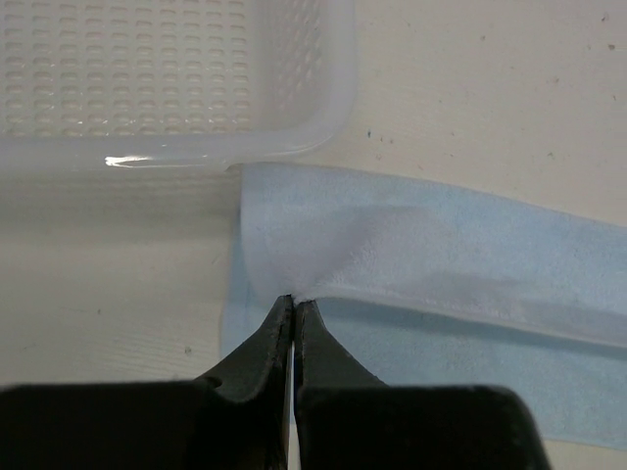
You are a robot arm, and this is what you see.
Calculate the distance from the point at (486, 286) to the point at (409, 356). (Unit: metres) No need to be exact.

approx. 0.08 m

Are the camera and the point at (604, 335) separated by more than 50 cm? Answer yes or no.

no

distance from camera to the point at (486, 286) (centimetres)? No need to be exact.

approx. 29 cm

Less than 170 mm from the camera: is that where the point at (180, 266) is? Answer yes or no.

no

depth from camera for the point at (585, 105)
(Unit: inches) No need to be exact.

approx. 13 in

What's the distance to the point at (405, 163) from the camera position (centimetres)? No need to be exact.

approx. 29 cm

